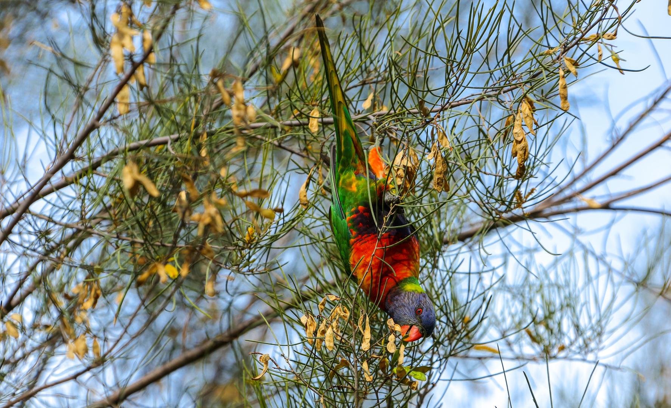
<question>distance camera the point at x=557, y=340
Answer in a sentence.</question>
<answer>Relative to the camera, the point at x=557, y=340 sits at a depth of 18.5 inches.</answer>
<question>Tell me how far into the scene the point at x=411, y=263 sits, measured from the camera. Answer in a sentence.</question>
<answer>The z-distance from the camera to the point at x=411, y=263 is 16.2 inches.</answer>
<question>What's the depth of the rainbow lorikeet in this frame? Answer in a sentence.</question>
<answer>Relative to the camera, the rainbow lorikeet sits at a depth of 17.0 inches.</answer>
